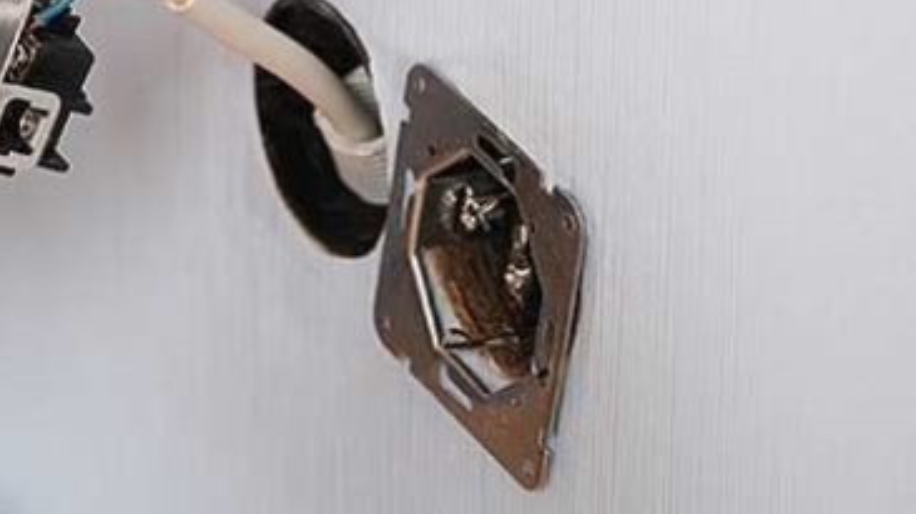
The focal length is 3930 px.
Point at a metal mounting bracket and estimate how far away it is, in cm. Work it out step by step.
Pixel: (480, 277)
Endpoints: (430, 71), (530, 487)
Size in pixels = √((530 − 430)² + (487 − 71)²) = 428 px
Real size ≈ 9.0 cm
Distance = focal length × real size ÷ size in pixels = 3930 × 9.0 ÷ 428 = 82.6 cm
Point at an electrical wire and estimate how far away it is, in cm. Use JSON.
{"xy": [249, 43], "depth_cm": 83.6}
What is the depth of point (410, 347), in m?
0.842
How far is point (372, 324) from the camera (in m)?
0.864
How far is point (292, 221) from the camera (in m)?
0.884
